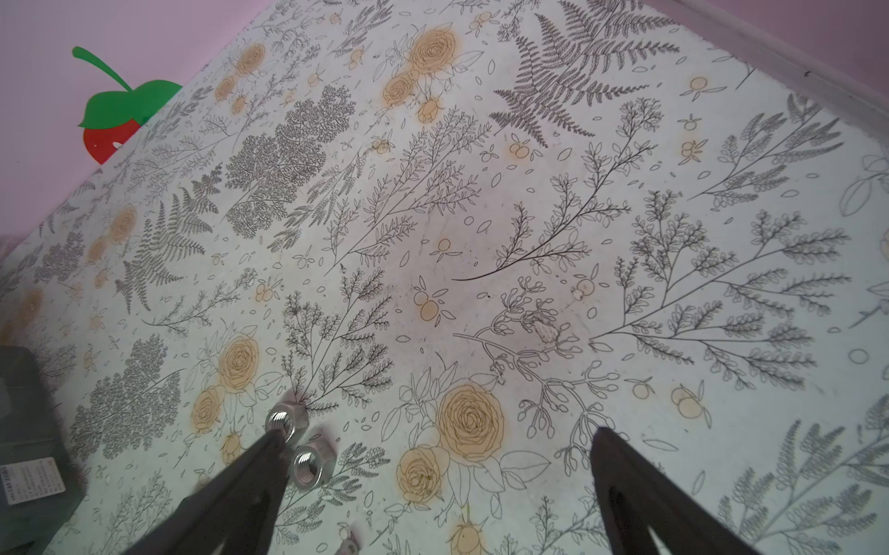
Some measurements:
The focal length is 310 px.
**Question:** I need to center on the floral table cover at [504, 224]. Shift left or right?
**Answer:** Confirmed: right.

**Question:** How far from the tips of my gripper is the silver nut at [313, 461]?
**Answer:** Roughly 14.7 centimetres.

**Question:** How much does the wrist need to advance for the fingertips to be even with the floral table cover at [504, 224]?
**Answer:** 13.3 centimetres.

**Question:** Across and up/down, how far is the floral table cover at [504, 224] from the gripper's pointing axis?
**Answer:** Move the gripper 4.1 centimetres to the right and 2.3 centimetres up.

